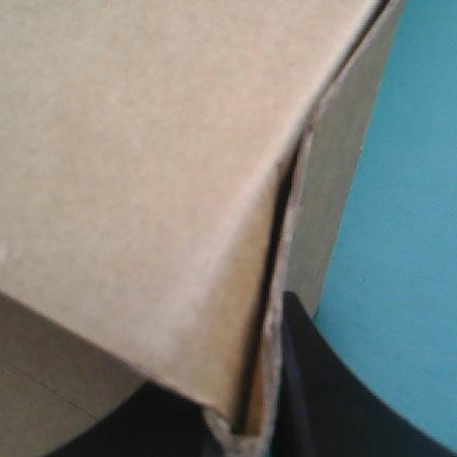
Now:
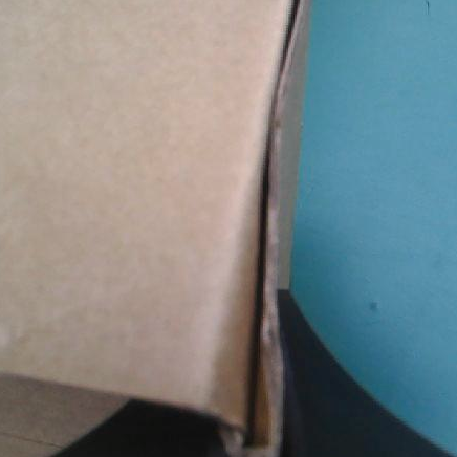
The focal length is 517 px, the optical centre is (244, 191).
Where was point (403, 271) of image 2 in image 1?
[442, 392]
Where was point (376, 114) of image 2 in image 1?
[442, 222]
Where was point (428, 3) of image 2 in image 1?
out of view
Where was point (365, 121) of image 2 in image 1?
[429, 225]
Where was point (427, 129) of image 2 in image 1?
out of view
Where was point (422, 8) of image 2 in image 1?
out of view
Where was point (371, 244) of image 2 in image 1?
[414, 354]
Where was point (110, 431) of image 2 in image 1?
on the gripper
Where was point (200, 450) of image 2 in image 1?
on the gripper
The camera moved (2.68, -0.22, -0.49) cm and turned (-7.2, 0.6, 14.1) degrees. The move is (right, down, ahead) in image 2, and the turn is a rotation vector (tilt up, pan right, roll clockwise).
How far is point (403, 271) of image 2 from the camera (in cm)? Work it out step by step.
Same point in image 1: (442, 392)
Lens distortion: small
With the camera's turn undone = (442, 392) rotated by (7.2, -0.6, -14.1) degrees = (463, 270)
Parallax in x = 463 - 403 = 60 px
Pixels from centre = 463 - 244 = 219 px
Depth = (focal length × move right - pixels from centre × move ahead) / parallax = (517 × 2.68 - 219 × (-0.49)) / 60 = (1385.56 - (-107.31)) / 60 = 1492.87 / 60 = 24.9 cm
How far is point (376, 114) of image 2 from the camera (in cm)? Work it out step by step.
Same point in image 1: (442, 222)
Lens distortion: small
With the camera's turn undone = (442, 222) rotated by (7.2, -0.6, -14.1) degrees = (431, 109)
Parallax in x = 431 - 376 = 55 px
Pixels from centre = 431 - 244 = 187 px
Depth = (focal length × move right - pixels from centre × move ahead) / parallax = (517 × 2.68 - 187 × (-0.49)) / 55 = (1385.56 - (-91.63)) / 55 = 1477.19 / 55 = 26.9 cm
